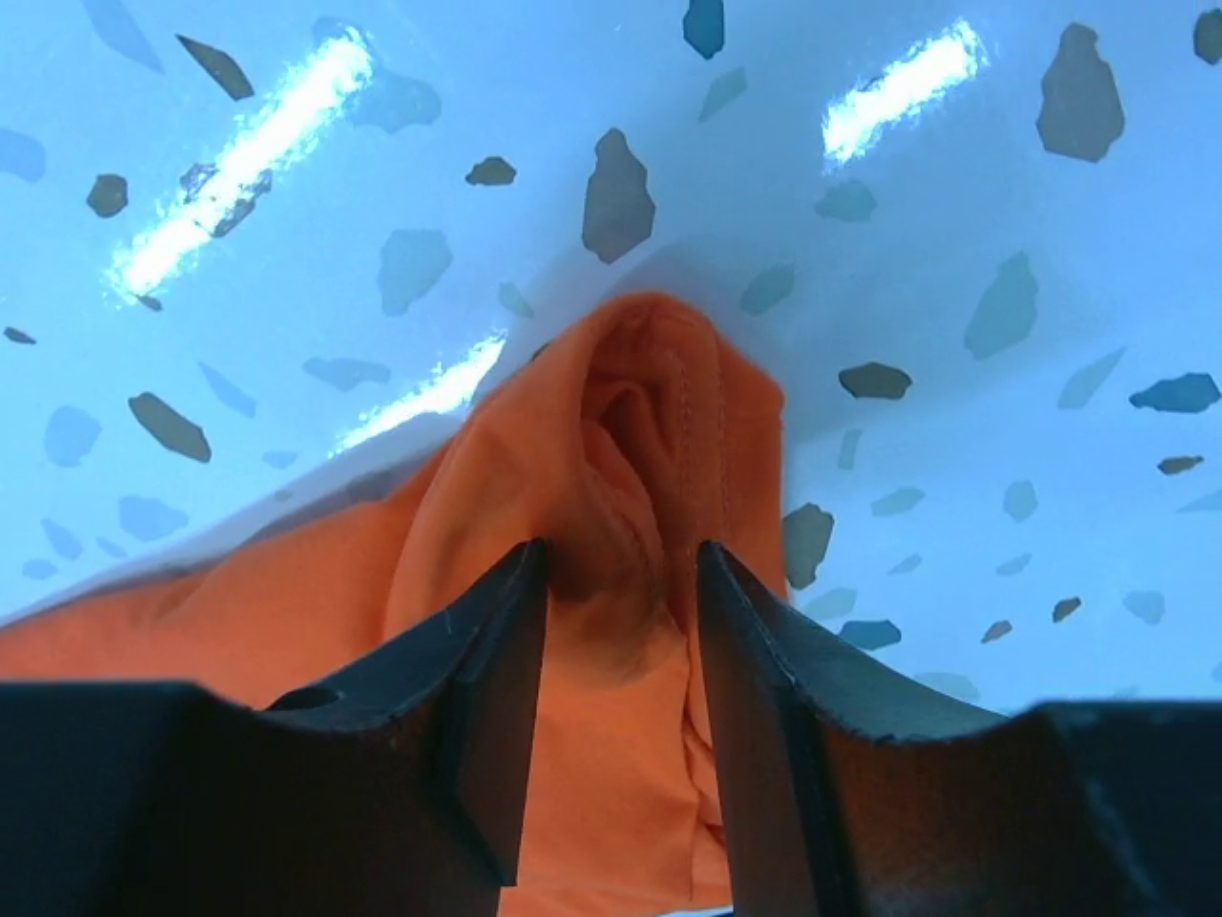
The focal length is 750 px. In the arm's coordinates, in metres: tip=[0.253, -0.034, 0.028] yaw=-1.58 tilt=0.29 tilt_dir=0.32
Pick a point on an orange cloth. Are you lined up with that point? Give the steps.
Orange cloth: pixel (631, 447)
Going straight down, the gripper lands at: (619, 560)
Error right in the image ≈ 0.002 m
Error up in the image ≈ 0.017 m
Image right, in the arm's axes = (cos(yaw), sin(yaw)) = (cos(-1.58), sin(-1.58)) = (-0.009, -1.000)
Image up, in the arm's axes = (-sin(yaw), cos(yaw)) = (1.000, -0.009)
Move = error right * image right + error up * image up = 0.002 * (-0.009, -1.000) + 0.017 * (1.000, -0.009) = (0.017, -0.002) m
New position = tip + move = (0.253, -0.034) + (0.017, -0.002) = (0.270, -0.036) m
Distance to move = sqrt(0.017^2 + (-0.002)^2) = 0.017 m
Lined up (within 0.02 m)? 0.017 < 0.02, so yes
